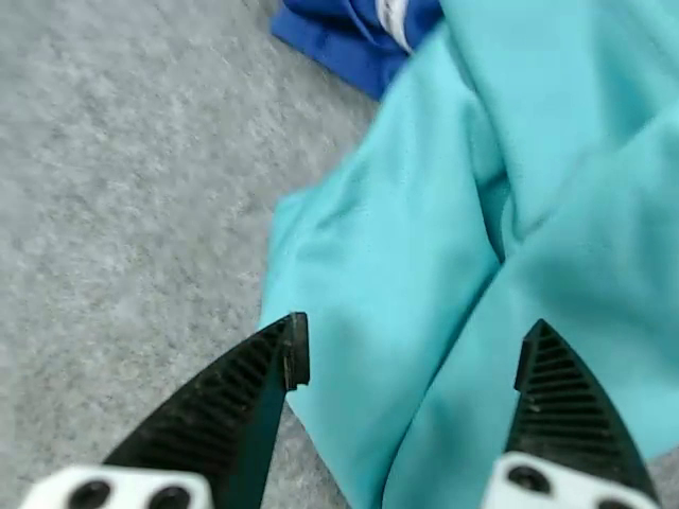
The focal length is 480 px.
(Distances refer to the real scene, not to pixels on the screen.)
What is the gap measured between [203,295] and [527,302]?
101mm

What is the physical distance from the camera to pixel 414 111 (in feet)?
0.442

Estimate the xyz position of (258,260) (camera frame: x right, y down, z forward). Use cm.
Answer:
(-2.3, 0.4, 16.3)

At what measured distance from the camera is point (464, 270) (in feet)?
0.465

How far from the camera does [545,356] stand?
10.6 cm

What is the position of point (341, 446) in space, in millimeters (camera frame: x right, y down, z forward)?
(4, 61, 148)

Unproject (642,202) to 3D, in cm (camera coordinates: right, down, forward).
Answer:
(7.7, -1.1, 11.9)

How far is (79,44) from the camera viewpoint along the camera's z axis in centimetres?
16.1

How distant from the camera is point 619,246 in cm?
12.4

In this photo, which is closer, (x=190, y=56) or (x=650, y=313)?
(x=650, y=313)

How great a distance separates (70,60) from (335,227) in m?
0.105

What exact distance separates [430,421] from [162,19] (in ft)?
0.519

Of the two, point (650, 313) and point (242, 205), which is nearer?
point (650, 313)

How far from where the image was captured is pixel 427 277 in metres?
0.141

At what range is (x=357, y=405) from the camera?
14.7cm

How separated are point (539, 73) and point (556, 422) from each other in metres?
0.088

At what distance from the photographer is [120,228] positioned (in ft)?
0.525

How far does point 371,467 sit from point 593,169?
0.108m

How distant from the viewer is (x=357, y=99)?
16.8cm

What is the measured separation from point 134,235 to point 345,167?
0.074 metres
